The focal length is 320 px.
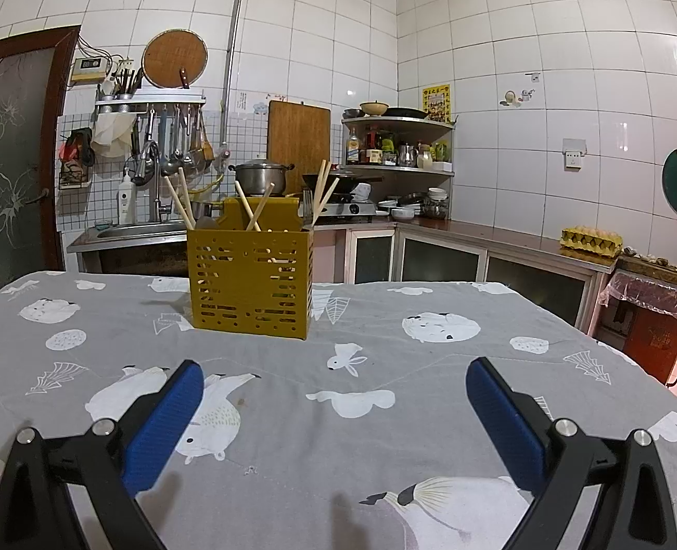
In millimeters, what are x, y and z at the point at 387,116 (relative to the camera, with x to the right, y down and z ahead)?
(317, -1013, 1862)

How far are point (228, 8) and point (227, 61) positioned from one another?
391 mm

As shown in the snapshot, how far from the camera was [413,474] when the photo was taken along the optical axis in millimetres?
187

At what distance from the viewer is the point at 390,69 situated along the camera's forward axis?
213.4 centimetres

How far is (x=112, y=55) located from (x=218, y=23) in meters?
0.65

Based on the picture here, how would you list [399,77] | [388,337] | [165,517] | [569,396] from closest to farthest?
[165,517]
[569,396]
[388,337]
[399,77]

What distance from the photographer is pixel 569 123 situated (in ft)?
4.15

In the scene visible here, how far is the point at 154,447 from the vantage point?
0.218ft

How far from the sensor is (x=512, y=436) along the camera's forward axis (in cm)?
7.1

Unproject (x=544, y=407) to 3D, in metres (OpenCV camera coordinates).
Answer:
(0.197, 0.127, 0.242)

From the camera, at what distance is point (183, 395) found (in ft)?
0.28

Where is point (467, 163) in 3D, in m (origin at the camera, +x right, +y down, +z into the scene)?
(0.841, -0.718, 1.878)

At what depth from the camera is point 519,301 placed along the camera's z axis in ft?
1.75

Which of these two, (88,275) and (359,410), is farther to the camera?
(88,275)

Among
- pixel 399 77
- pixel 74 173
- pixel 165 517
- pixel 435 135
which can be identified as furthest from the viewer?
pixel 399 77

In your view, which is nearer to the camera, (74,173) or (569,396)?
(569,396)

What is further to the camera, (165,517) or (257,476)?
(257,476)

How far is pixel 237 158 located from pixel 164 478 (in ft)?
5.76

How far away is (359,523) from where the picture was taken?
148mm

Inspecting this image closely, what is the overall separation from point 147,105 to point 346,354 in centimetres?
159.4

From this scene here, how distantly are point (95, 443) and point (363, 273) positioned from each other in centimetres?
160.8

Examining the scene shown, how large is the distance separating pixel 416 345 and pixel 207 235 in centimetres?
28.4

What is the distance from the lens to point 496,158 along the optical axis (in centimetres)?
170.2
